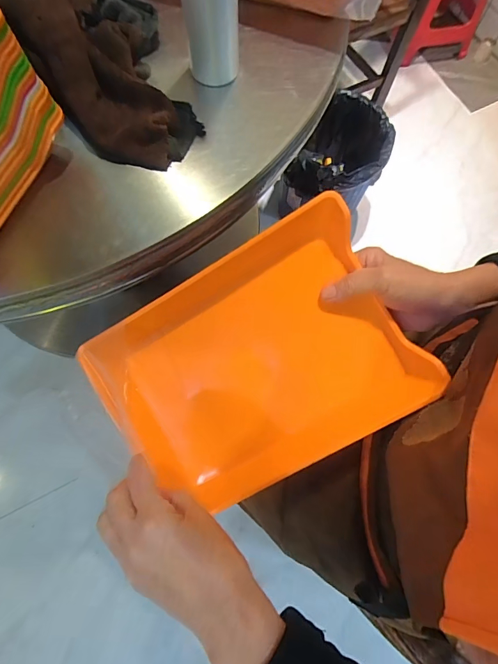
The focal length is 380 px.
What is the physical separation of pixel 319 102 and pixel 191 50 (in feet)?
0.463

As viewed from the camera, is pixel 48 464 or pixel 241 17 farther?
pixel 48 464

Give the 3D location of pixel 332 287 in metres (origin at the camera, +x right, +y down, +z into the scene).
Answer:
(0.079, -0.042, 0.357)

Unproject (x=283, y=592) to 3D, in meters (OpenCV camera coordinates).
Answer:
(0.074, 0.557, 0.818)

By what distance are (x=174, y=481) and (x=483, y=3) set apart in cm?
194.2

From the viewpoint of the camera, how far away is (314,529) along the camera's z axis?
41.2 cm

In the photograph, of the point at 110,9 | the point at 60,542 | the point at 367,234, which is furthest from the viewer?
the point at 367,234

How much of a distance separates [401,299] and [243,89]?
10.87 inches

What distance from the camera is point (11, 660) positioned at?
814mm

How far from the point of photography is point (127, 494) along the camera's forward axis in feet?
0.944

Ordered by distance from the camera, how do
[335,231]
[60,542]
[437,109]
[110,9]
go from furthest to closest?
[437,109], [60,542], [110,9], [335,231]

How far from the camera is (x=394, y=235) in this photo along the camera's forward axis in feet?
3.836

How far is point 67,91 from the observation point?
0.348m

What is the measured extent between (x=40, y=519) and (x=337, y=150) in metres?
1.252

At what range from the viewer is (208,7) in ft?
1.147

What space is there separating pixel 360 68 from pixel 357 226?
0.486m

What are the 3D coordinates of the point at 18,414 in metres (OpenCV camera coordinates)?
(-0.611, 0.218, 1.005)

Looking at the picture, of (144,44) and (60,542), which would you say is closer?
(144,44)

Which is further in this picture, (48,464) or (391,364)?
(48,464)

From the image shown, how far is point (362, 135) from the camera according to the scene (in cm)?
105.7

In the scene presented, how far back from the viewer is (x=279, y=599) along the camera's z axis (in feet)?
2.650

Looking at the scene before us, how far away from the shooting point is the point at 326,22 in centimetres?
44.3

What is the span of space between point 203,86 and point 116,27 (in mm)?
94
